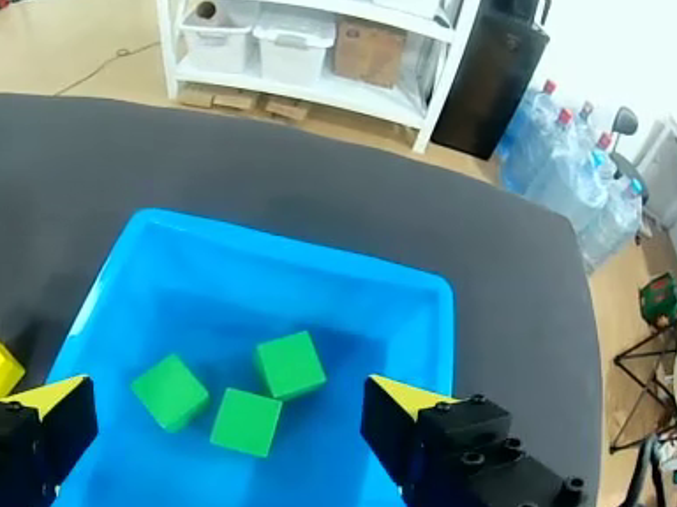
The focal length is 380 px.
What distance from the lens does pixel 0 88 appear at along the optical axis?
128.9cm

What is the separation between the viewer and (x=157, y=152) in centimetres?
28.9

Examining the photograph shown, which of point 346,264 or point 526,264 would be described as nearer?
point 346,264

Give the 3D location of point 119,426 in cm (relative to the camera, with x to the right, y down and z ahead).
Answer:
(-11.6, 9.9, 16.5)

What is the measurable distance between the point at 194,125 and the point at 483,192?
28.5cm

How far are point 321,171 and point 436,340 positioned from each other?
0.621 ft

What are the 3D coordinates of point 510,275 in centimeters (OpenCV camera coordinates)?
(15.0, 1.8, 29.8)

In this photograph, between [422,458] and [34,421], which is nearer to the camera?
[34,421]

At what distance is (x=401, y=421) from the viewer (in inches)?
3.58

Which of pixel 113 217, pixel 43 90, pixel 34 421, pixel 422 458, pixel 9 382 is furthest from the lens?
pixel 43 90

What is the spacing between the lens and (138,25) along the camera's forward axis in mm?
1797

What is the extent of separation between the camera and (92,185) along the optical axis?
256 millimetres

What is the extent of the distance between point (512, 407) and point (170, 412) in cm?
22.7

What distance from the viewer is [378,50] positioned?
1306 millimetres

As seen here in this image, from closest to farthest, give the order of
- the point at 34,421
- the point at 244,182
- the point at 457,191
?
1. the point at 34,421
2. the point at 244,182
3. the point at 457,191

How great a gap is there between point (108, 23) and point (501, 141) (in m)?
2.46

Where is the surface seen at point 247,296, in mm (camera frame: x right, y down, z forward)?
(-52, 25, 209)

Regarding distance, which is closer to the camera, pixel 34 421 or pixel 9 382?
pixel 34 421

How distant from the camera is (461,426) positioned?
7.5cm

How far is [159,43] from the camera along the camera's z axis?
66.41 inches

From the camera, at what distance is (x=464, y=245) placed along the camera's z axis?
30.4 cm

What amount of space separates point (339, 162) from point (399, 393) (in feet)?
0.83

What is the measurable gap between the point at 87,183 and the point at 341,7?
44.60 inches
